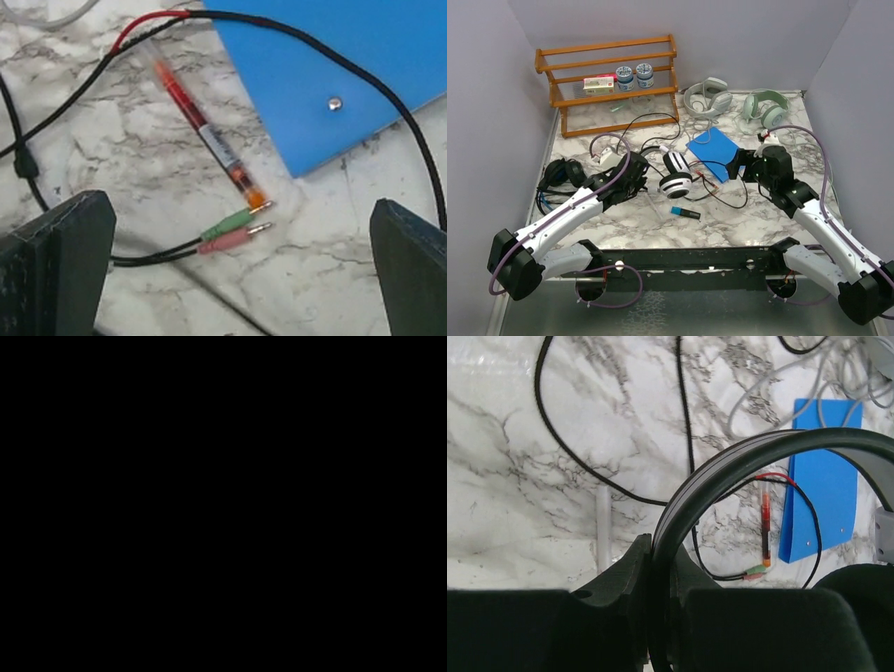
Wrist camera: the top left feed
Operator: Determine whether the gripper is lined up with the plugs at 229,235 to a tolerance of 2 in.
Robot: no
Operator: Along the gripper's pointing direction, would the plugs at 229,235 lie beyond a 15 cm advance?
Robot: no
